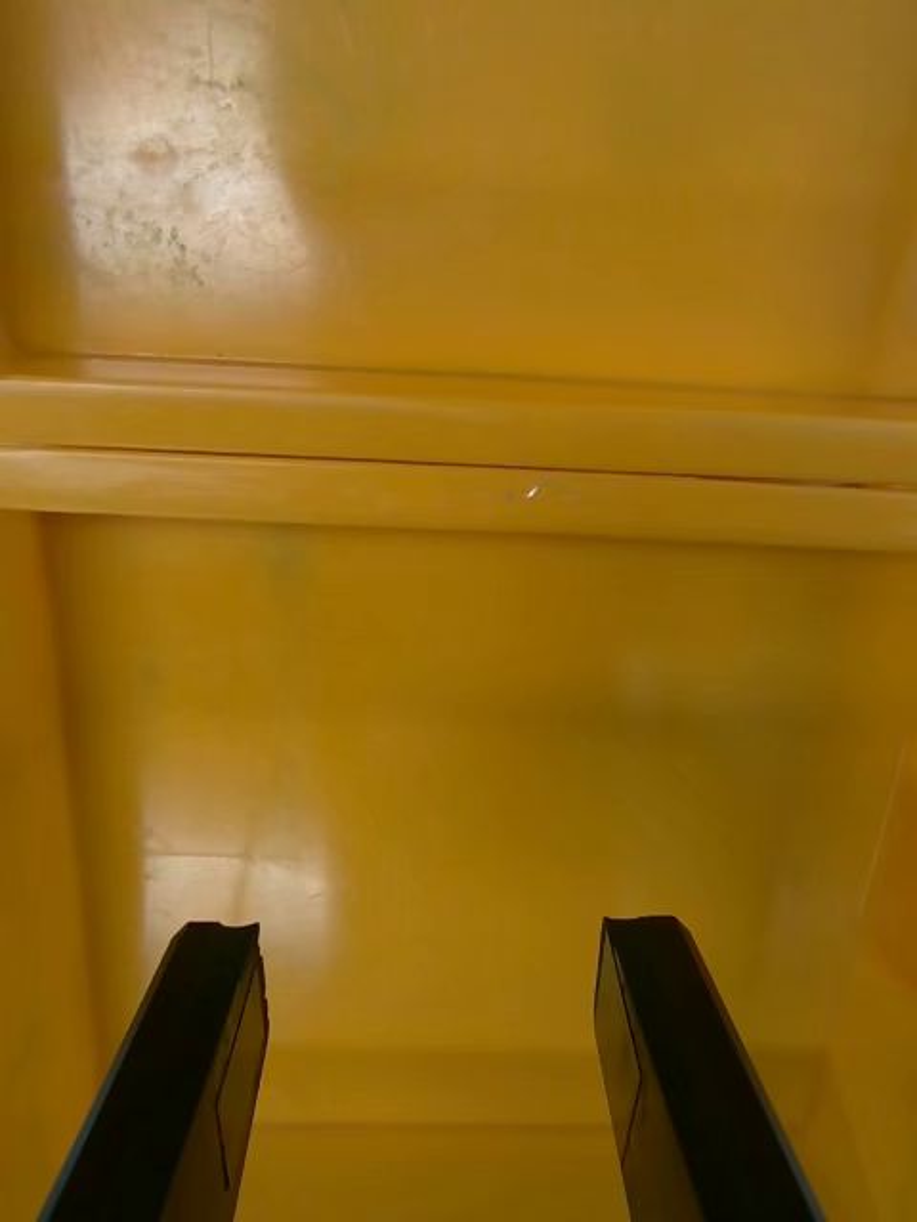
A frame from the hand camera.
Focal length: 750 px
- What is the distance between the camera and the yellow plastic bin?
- 17.4 centimeters
